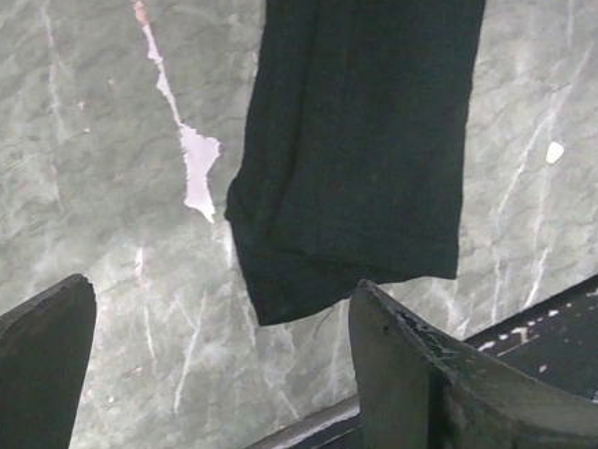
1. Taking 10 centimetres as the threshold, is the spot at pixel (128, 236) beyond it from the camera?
Yep.
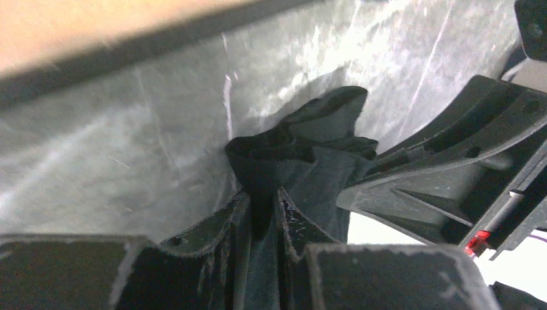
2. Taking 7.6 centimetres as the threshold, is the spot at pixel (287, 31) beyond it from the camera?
Yep.
